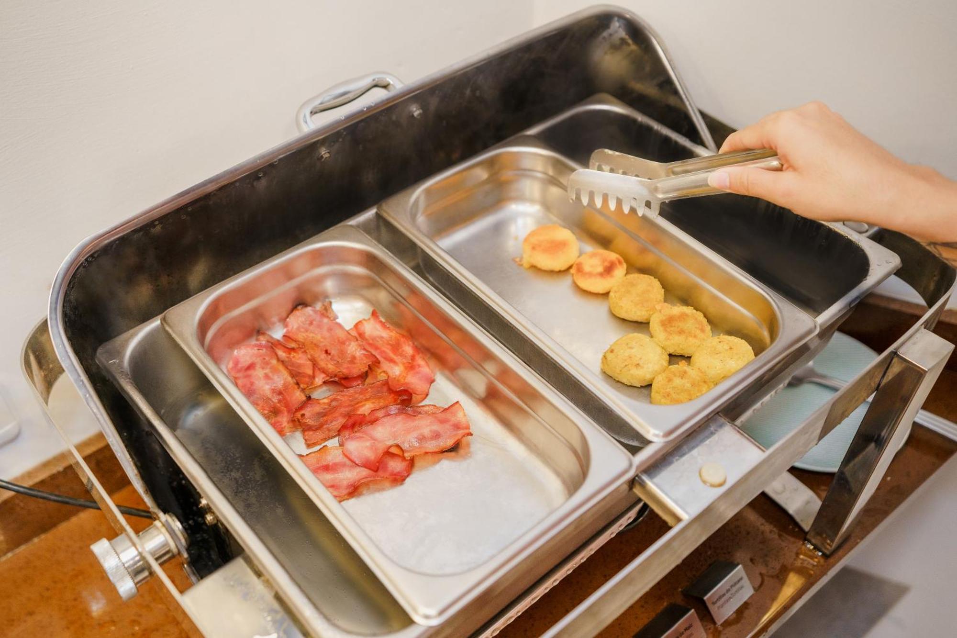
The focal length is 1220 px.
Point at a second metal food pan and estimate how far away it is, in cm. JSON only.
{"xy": [469, 486], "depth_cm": 79.7}
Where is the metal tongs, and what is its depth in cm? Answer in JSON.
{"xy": [654, 177], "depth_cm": 86.4}
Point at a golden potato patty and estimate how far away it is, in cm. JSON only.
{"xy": [634, 360], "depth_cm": 83.9}
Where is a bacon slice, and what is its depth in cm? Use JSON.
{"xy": [406, 435], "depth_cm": 80.2}
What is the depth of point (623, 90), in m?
1.045
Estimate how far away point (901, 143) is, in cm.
95.9
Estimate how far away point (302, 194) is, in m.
0.898
